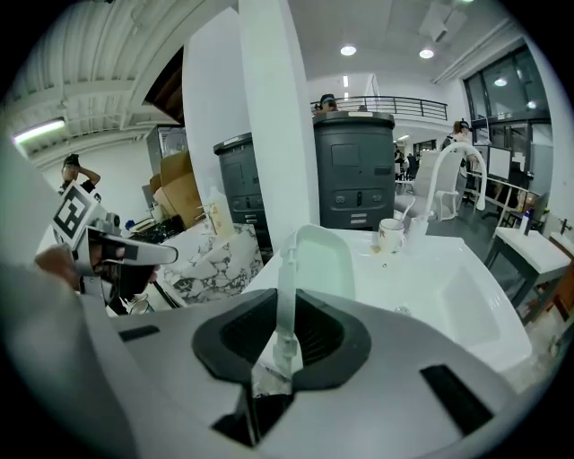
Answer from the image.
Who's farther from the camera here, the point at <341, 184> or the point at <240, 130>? The point at <240, 130>.
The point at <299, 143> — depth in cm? 44.6 cm.
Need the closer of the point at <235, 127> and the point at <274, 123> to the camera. The point at <274, 123>.
